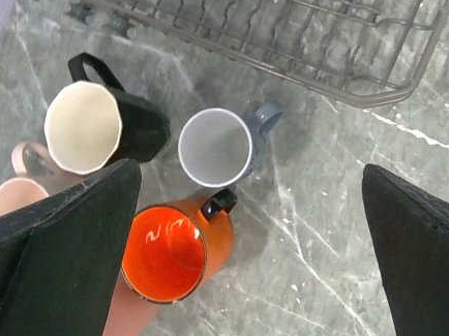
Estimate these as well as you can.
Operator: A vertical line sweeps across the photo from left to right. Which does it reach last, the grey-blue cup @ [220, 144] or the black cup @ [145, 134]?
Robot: the grey-blue cup
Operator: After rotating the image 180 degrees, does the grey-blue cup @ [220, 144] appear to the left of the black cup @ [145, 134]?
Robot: yes
